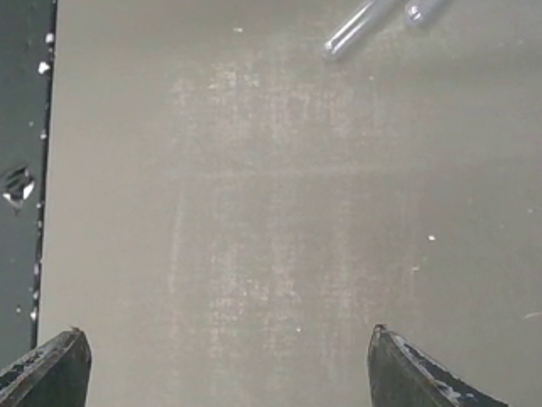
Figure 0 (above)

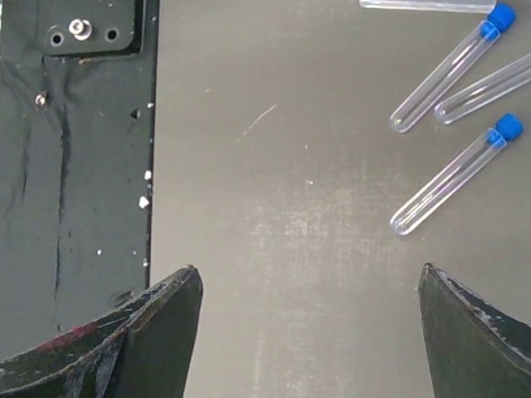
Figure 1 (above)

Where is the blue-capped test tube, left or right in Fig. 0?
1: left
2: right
2

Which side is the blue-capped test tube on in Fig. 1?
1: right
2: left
1

